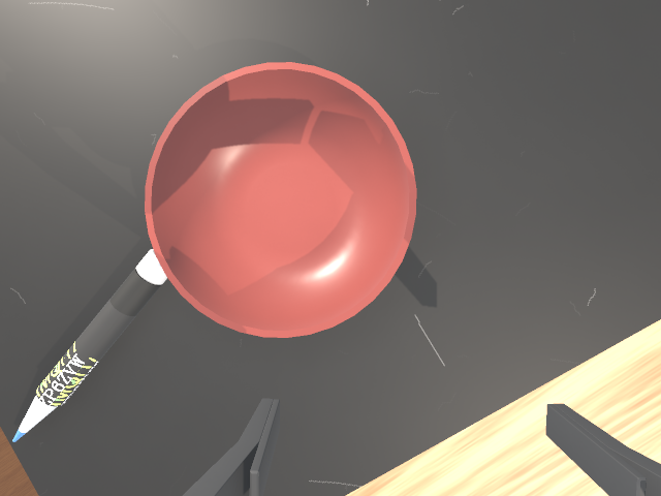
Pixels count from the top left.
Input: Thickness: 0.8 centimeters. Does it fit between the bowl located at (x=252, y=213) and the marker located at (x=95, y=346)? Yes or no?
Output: Yes
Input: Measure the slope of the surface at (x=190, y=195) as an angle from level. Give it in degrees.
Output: 51 deg
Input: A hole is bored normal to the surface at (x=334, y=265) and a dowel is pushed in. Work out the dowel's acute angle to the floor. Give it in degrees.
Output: 58 deg
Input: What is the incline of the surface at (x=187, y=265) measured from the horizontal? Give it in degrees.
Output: 66 deg
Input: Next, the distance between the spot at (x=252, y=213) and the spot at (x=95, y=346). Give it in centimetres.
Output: 10.2 centimeters
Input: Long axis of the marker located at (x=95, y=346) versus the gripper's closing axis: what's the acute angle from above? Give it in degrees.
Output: 51 deg
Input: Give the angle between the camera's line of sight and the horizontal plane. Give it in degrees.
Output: 86 deg
